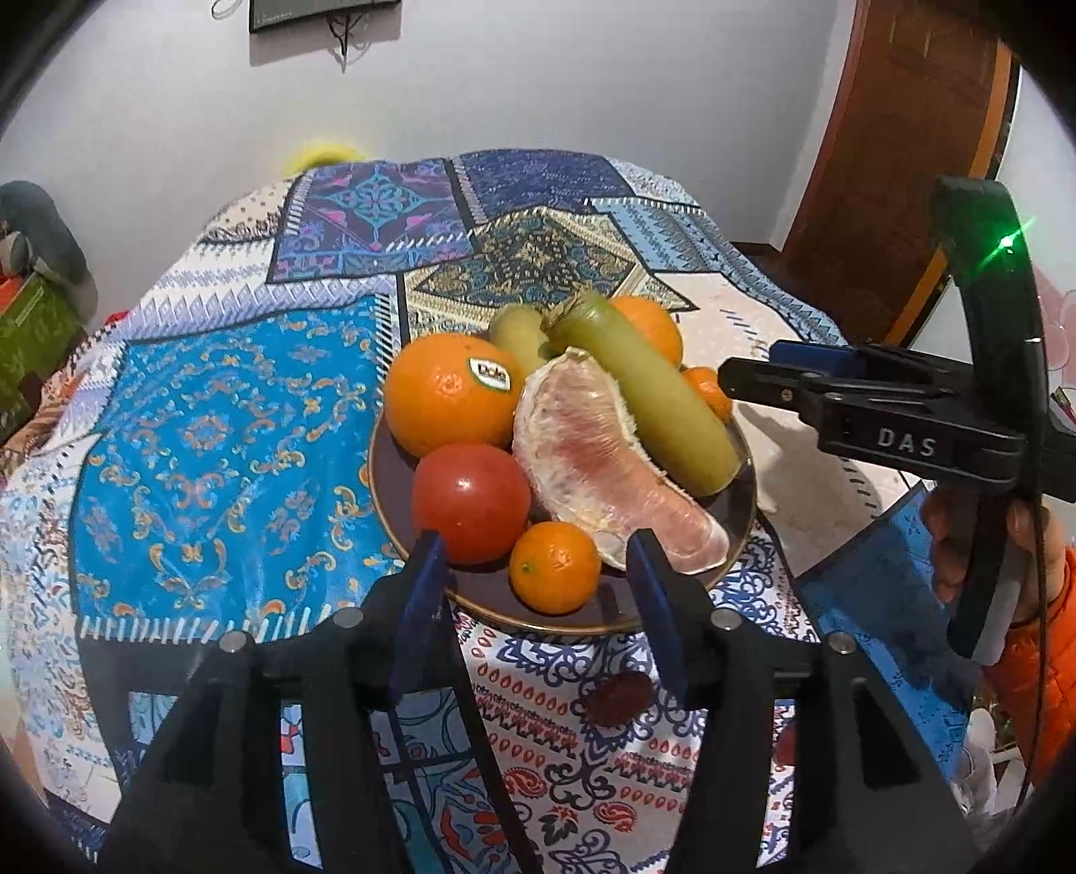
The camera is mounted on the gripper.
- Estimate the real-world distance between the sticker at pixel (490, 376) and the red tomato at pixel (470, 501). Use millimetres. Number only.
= 56
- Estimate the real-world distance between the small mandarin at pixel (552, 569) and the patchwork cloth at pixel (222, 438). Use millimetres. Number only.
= 197
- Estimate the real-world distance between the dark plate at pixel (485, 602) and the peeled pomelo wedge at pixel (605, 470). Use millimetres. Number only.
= 67
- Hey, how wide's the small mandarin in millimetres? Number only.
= 33
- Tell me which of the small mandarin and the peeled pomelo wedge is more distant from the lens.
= peeled pomelo wedge
